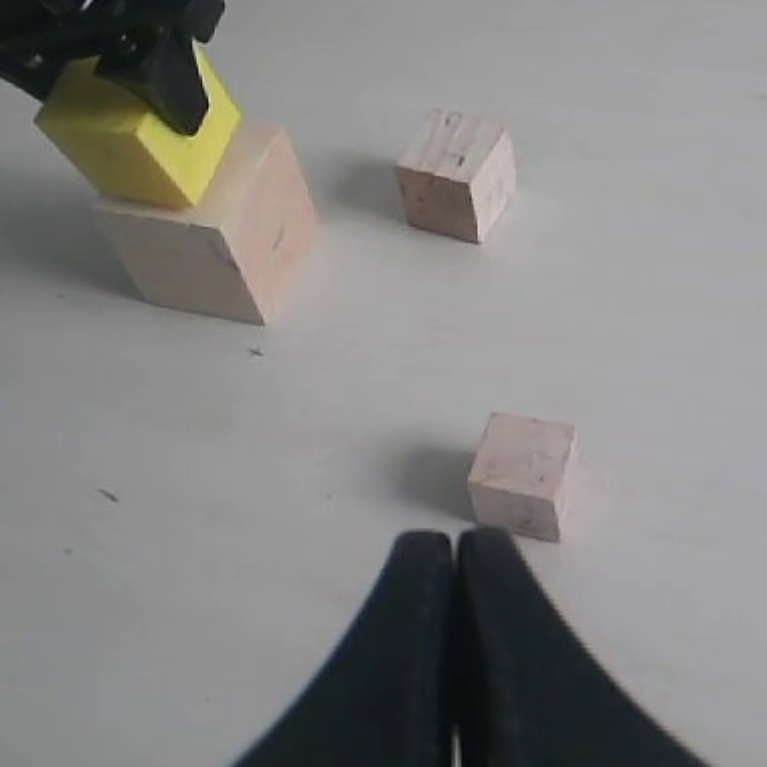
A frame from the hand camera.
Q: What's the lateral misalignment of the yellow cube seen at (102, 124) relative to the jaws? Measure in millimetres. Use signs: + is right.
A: -154
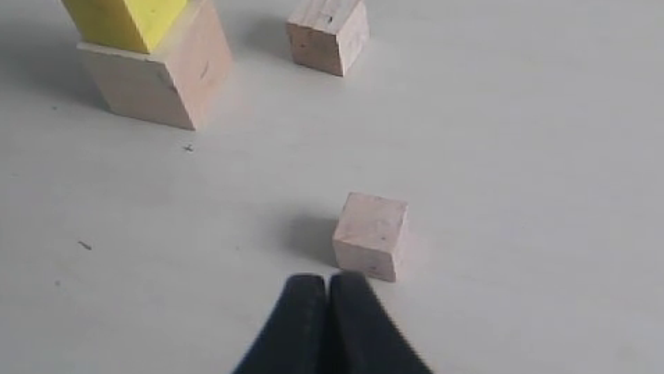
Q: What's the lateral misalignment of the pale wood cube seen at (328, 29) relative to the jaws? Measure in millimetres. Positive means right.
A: 11
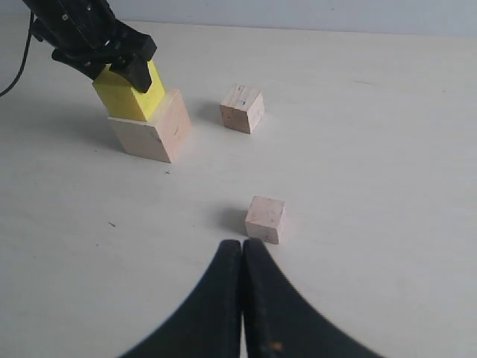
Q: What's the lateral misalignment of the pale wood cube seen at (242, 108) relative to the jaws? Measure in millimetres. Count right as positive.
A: 11
